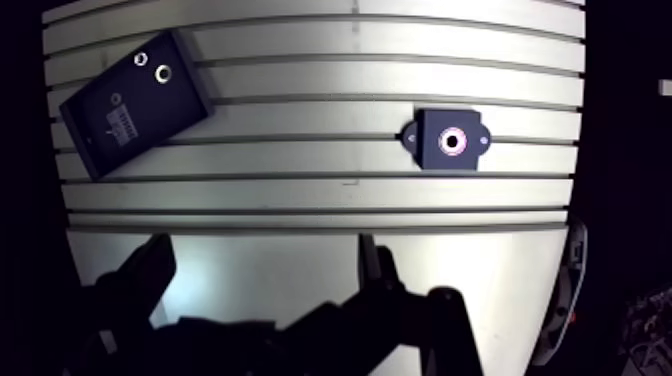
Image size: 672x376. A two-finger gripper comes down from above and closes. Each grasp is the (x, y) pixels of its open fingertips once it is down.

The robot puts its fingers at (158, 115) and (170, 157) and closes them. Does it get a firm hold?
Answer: Yes

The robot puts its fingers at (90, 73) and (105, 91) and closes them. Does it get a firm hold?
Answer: Yes

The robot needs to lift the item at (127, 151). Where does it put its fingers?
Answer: [[116, 52], [126, 79]]

